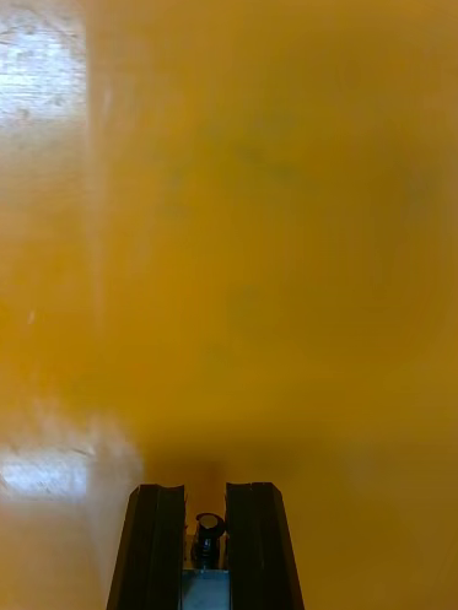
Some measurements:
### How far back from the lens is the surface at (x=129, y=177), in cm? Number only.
8.9

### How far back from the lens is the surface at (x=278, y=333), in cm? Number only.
10.2

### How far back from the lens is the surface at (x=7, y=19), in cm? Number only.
7.8

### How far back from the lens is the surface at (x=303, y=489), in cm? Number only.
11.6

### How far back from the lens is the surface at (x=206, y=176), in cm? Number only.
9.0

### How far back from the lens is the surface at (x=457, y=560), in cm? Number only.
12.7

